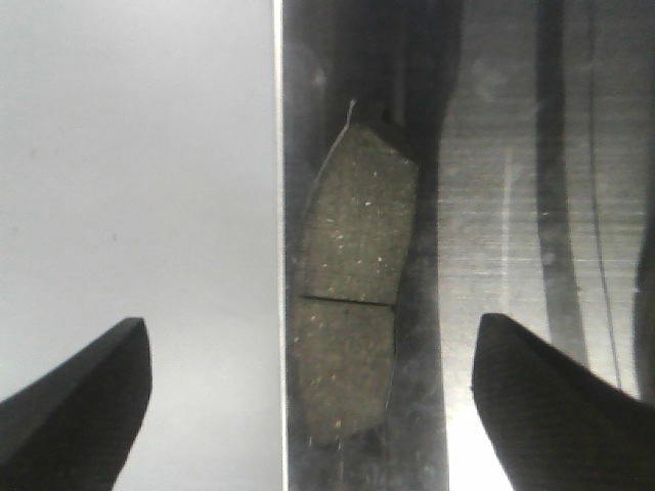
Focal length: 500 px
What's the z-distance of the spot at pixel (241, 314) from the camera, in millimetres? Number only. 1010
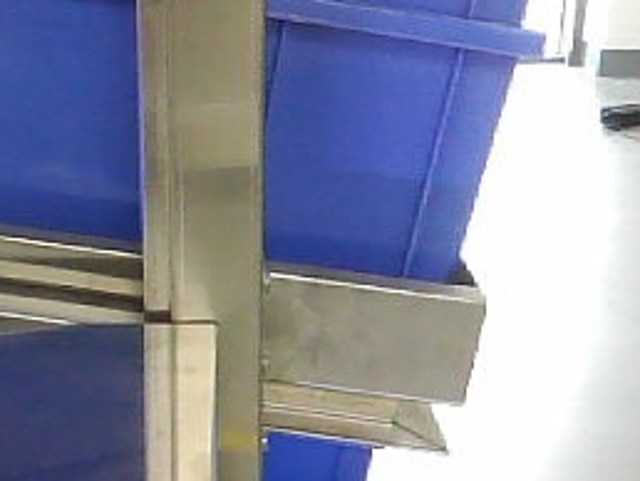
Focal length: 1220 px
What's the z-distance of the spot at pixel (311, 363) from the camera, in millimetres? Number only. 716
